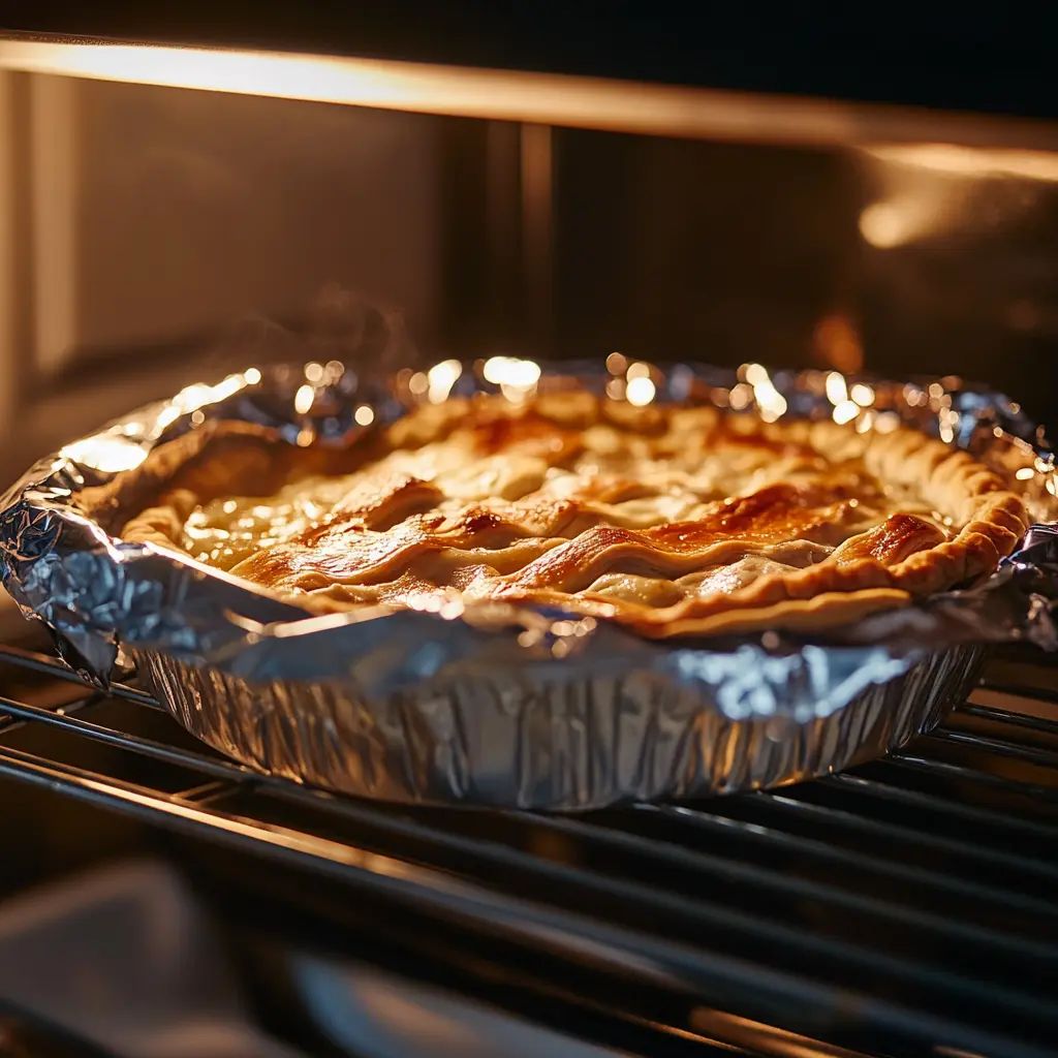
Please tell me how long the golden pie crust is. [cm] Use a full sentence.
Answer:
End to end, the golden pie crust spans about 22.5 centimeters.
